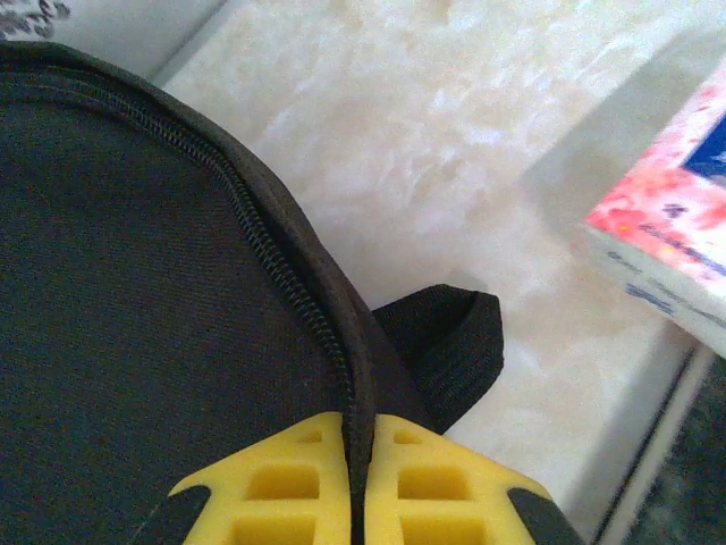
- farther object (point column 109, row 60 | the bag located at column 136, row 284): point column 109, row 60
- distance from point column 644, row 325 to the bag located at column 136, row 284: 17.6 cm
- point column 406, row 202 distance from viewpoint: 17.7 cm
- camera-to-point column 630, row 195 distance: 11.7 cm
- distant one of point column 553, row 76, point column 644, row 325: point column 553, row 76
- point column 403, row 246 distance from lens: 17.5 cm
- camera depth of point column 152, row 427: 16.3 cm
- distance from point column 553, row 76 to point column 152, row 427: 19.7 cm
